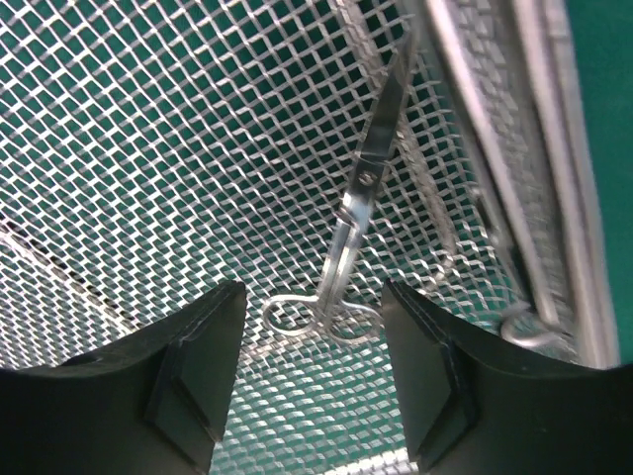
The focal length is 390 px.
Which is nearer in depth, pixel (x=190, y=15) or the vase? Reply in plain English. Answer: I don't see the vase anywhere in the frame.
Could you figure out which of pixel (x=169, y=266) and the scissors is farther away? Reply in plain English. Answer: Pixel (x=169, y=266), I'd say.
